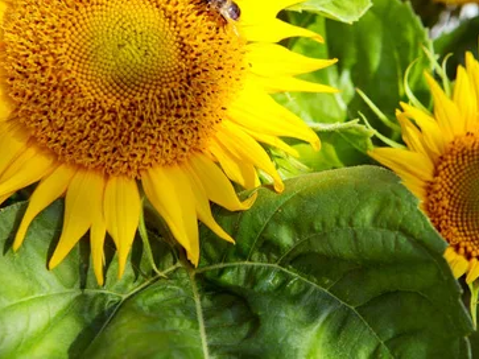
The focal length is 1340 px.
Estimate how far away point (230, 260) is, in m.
0.458
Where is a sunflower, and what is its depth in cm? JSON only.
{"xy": [116, 69], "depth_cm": 43.3}
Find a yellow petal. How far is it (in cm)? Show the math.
Location: (122, 215)
Edges: (120, 177), (122, 275)
Size in pixels = √((122 - 120)² + (275 - 177)²) = 98 px
True size ≈ 3.1 cm
Depth = focal length × true size / size in pixels = 1340 × 3.1 / 98 = 42.4 cm
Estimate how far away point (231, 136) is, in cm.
44.4
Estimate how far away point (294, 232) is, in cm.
44.6
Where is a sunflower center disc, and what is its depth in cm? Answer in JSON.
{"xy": [119, 57], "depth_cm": 43.3}
